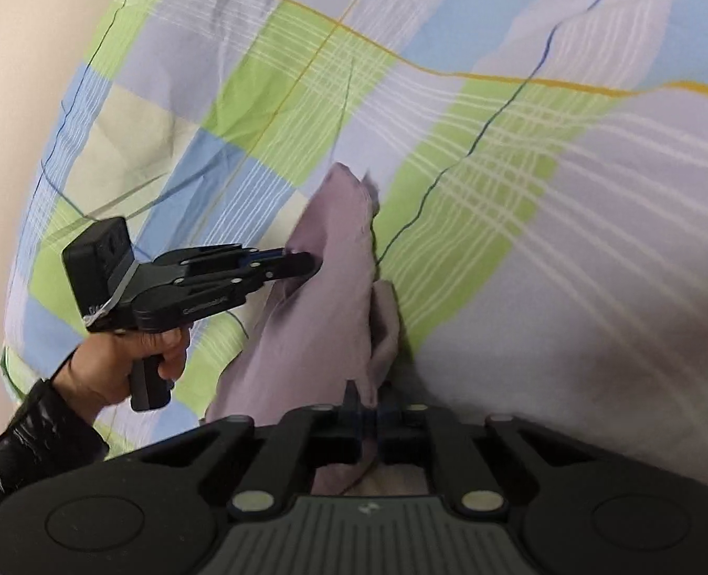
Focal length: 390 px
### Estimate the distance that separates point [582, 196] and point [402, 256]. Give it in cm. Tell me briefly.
Looks like 10.3 centimetres.

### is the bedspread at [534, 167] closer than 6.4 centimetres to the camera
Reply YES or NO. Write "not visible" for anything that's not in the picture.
NO

